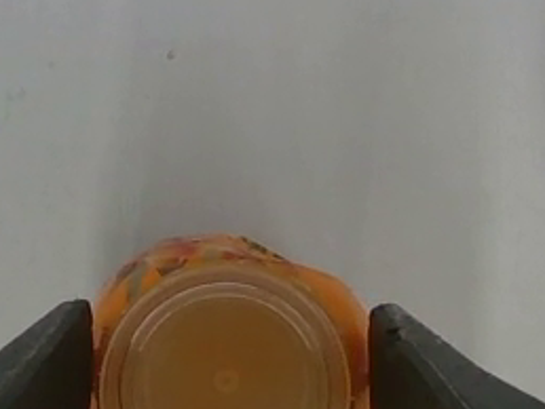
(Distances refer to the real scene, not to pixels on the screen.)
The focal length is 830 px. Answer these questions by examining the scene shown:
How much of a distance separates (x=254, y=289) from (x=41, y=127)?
0.138 m

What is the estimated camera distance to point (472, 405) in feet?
0.316

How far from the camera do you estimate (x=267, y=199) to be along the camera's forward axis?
0.243 m

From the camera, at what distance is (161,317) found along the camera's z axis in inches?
5.36

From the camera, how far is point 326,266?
0.784 feet

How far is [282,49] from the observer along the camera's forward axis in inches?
10.00

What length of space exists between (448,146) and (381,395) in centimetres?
12.7

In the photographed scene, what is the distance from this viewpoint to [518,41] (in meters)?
0.258

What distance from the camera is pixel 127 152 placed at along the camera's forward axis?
0.803ft

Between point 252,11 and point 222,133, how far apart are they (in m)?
0.040

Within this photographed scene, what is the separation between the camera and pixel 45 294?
0.234 m

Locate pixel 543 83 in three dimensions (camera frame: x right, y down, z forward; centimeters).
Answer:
(8.2, -3.7, 25.5)

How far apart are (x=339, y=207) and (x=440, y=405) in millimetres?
147

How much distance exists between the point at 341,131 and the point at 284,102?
19mm

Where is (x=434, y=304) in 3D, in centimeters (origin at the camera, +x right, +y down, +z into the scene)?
(4.6, 2.9, 23.8)

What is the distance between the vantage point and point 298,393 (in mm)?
136

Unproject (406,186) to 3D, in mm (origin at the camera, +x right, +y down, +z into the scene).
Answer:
(39, -5, 246)
